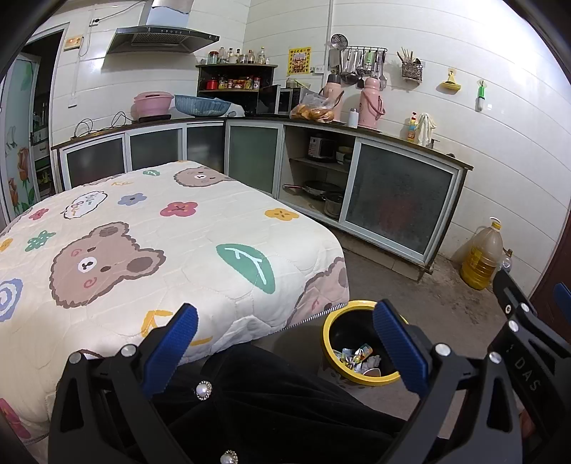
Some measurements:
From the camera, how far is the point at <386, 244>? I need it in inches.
46.5 in

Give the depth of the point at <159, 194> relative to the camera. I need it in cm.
48.4 cm

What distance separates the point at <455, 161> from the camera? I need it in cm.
77.4 cm

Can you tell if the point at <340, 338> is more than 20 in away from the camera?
yes

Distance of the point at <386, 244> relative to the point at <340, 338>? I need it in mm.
734 mm

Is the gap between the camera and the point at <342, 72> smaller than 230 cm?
yes

